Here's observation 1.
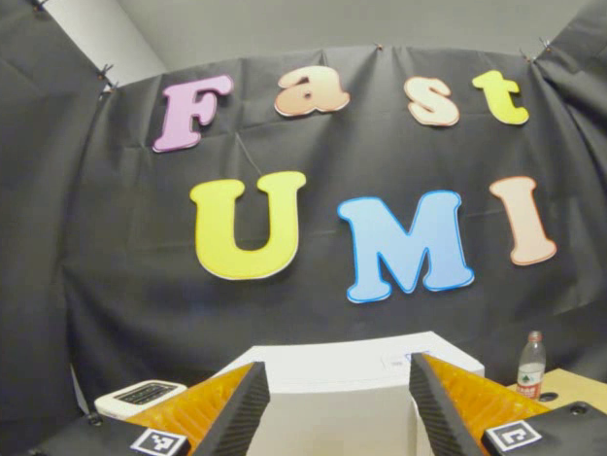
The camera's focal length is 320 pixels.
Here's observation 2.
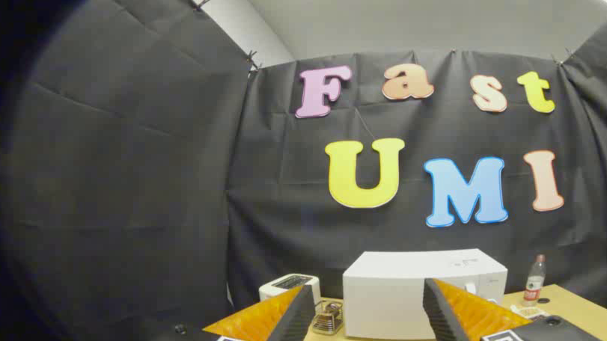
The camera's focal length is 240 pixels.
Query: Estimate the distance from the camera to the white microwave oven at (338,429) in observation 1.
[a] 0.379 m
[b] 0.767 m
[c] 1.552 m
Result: a
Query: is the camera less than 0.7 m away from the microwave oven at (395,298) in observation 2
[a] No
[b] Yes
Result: b
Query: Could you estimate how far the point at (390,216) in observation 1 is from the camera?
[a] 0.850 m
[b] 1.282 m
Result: a
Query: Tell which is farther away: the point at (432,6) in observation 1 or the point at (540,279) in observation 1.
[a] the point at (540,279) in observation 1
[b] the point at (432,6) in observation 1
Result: b
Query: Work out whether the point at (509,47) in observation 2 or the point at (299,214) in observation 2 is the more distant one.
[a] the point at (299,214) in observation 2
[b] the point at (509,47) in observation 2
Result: b
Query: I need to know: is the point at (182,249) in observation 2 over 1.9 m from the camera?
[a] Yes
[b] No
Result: b
